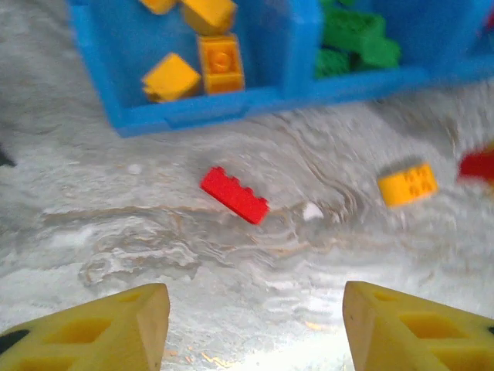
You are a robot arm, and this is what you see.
(1) Suppose the arm on whichever side of the frame is closer handles the blue container @ [122, 39]. Is that the left-side arm?
a: yes b: no
Solution: a
(2) Which side of centre, right or left, is the only one the part of the blue container @ [122, 39] is absent from?
a: left b: right
Solution: b
